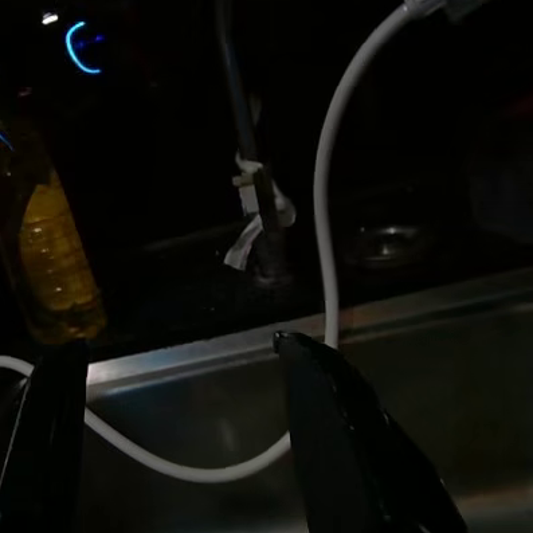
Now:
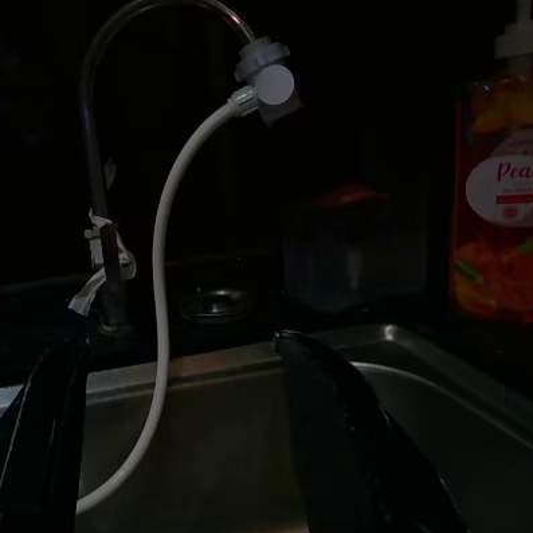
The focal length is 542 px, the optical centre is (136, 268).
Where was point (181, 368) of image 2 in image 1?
[353, 319]
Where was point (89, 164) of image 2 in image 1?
[232, 104]
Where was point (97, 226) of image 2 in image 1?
[247, 171]
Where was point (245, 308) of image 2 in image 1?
[423, 246]
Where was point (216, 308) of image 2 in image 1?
[387, 249]
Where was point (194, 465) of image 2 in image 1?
hidden
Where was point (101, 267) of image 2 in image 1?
[255, 216]
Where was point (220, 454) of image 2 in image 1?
[404, 411]
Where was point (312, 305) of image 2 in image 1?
[510, 236]
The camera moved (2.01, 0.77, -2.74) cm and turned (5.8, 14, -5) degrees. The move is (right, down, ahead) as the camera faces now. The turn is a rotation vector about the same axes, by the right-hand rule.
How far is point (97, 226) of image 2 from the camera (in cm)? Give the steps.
Match in image 1: (247, 171)
Lens distortion: small
Without the rotation = (247, 171) rotated by (-5.8, -14, 5) degrees = (118, 232)
Shift in x = 118 - 97 = 21 px
Pixels from centre = 118 - 136 = -18 px
Depth = (focal length × move right - pixels from centre × move ahead) / shift = (542 × 2.01 - (-18) × (-2.74)) / 21 = (1089.42 - 49.32) / 21 = 1040.1 / 21 = 49.5 cm
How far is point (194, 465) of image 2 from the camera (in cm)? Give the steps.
Match in image 1: hidden, so can't triangulate
Depth by eye ≈ 49.6 cm
